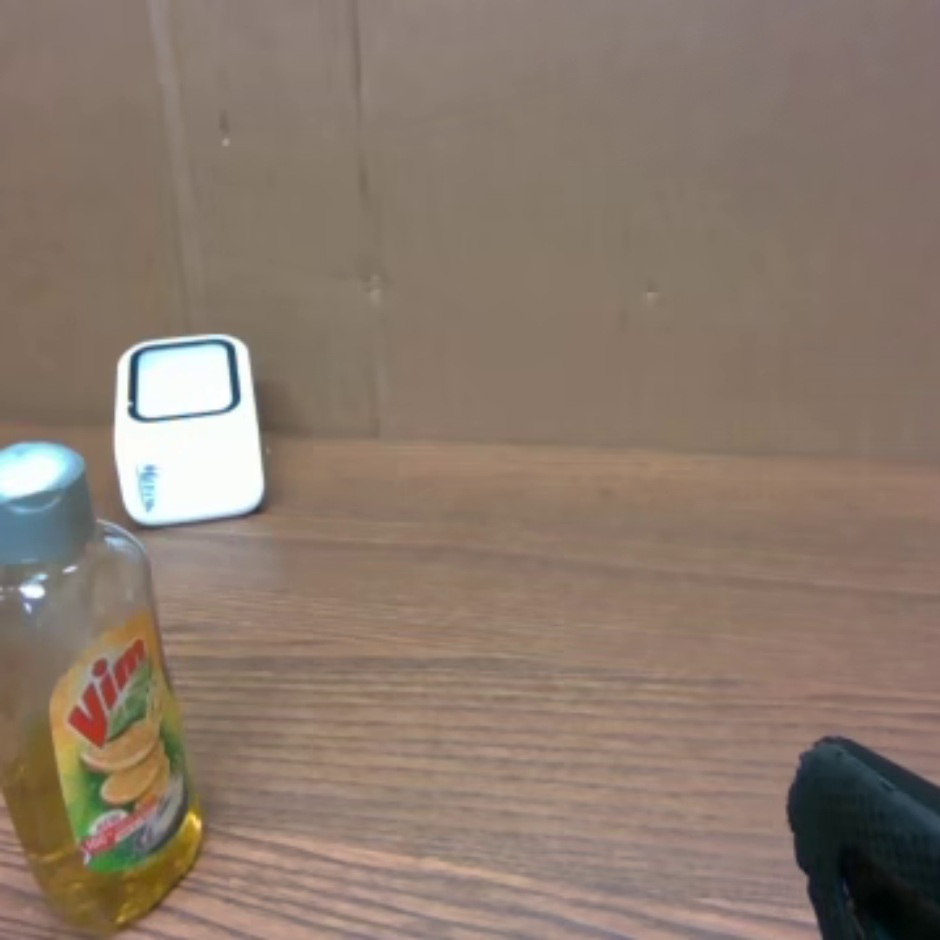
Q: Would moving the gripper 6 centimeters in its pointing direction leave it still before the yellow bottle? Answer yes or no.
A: Yes
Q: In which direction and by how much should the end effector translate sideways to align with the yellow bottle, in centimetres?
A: 9.3 left
